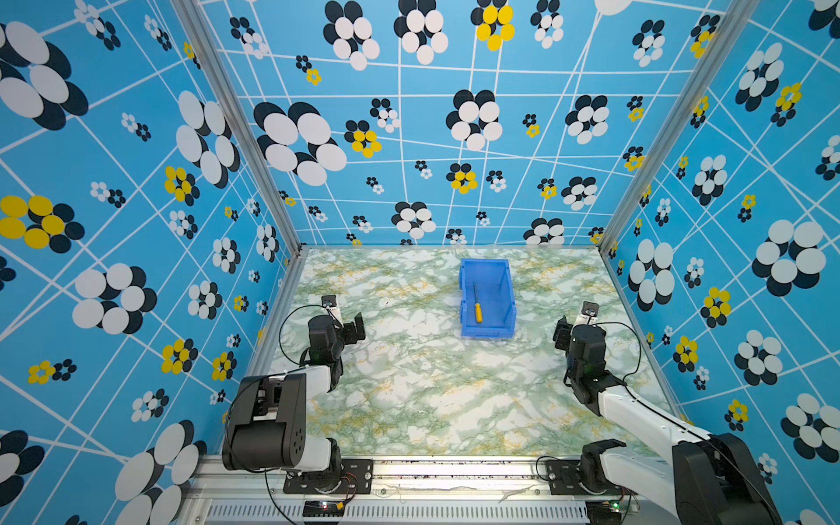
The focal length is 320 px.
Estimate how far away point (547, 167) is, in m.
1.02
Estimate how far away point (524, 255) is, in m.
1.20
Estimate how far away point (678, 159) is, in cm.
89.5
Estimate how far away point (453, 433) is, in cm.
81.6
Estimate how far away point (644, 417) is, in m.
0.52
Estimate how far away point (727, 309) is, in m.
0.75
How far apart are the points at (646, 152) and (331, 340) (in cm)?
104.2
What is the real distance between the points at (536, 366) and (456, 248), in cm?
52.3
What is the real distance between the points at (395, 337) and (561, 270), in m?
0.64
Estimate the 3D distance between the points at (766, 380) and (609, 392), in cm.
36.4
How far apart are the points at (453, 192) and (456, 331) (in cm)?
46.4
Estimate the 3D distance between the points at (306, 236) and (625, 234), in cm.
116.5
